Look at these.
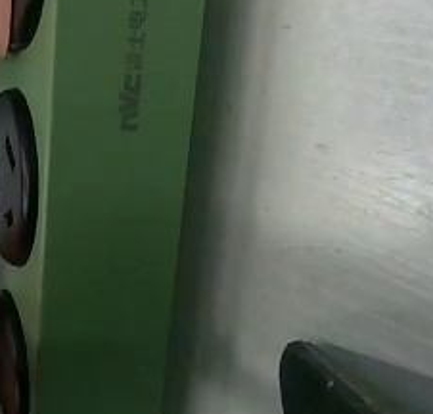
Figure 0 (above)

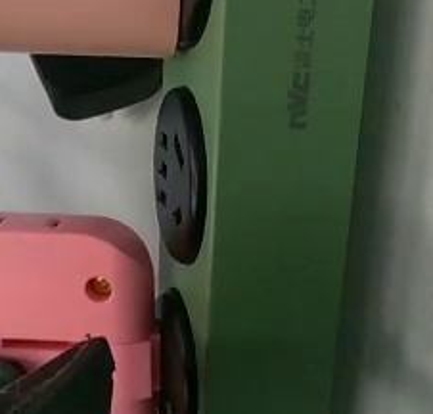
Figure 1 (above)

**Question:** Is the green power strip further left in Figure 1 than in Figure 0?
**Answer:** no

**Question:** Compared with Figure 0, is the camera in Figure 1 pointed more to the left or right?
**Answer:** left

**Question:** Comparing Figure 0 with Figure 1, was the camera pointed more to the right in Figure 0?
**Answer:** yes

